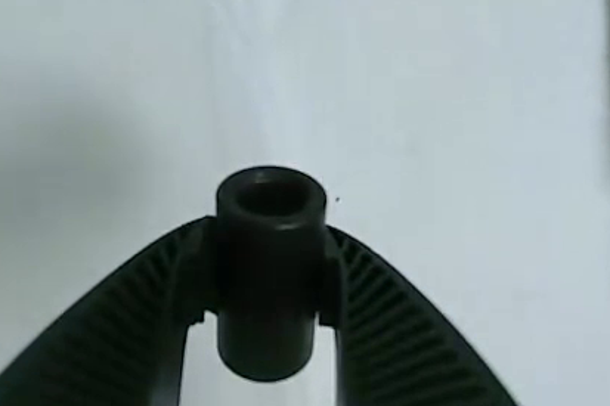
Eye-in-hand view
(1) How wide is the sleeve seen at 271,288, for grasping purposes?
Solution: 2.0 cm
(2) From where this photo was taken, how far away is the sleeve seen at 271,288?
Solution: 11.8 cm
